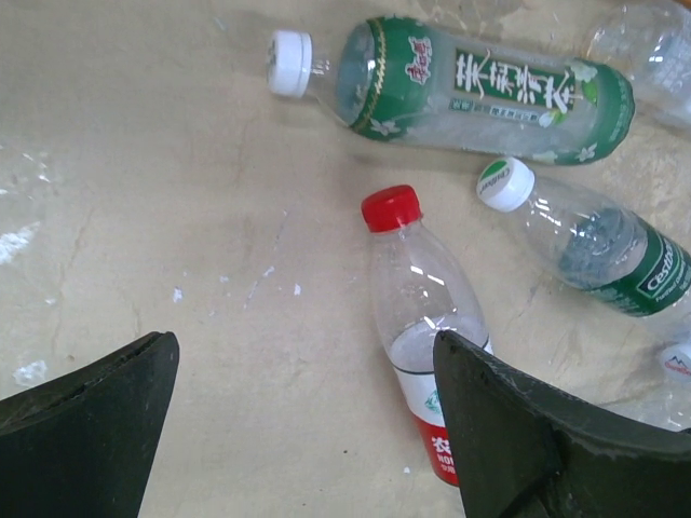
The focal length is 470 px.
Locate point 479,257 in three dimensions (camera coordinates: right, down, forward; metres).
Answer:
(0.096, -0.001, 0.338)

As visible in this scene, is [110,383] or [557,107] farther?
[557,107]

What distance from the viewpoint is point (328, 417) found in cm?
31.1

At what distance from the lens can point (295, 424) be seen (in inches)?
11.91

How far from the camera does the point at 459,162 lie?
1.047 ft

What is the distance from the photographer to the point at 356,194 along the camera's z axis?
0.965 ft

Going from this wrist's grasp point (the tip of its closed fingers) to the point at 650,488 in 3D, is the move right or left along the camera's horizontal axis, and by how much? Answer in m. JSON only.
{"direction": "right", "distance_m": 0.048}

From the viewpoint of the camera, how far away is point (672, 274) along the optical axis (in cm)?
32.2

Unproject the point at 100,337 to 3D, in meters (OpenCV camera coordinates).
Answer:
(-0.135, 0.043, 0.249)

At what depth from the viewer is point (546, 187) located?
30.2 centimetres

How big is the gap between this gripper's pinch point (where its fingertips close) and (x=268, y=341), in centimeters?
14.5

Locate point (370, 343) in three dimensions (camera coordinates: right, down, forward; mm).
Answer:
(17, 57, 314)

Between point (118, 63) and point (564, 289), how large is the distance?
0.345 metres

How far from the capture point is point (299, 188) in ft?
0.917

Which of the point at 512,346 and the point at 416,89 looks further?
the point at 512,346

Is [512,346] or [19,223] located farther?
[512,346]

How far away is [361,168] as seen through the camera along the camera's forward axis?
293mm

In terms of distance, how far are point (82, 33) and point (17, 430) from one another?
22.4 cm

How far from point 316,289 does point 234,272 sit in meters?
0.053

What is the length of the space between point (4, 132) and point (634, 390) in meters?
0.507

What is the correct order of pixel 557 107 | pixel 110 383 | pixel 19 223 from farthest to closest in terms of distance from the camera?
pixel 557 107
pixel 19 223
pixel 110 383

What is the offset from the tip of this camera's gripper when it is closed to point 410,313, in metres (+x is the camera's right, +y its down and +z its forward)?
(0.050, 0.006, 0.120)

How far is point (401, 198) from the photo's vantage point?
25.5 cm

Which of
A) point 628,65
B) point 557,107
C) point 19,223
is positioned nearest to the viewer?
point 19,223

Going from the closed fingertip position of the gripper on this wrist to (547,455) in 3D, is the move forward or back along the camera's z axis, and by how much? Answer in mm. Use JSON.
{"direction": "back", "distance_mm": 72}

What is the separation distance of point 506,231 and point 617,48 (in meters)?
0.140

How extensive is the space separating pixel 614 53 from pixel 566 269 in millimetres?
148
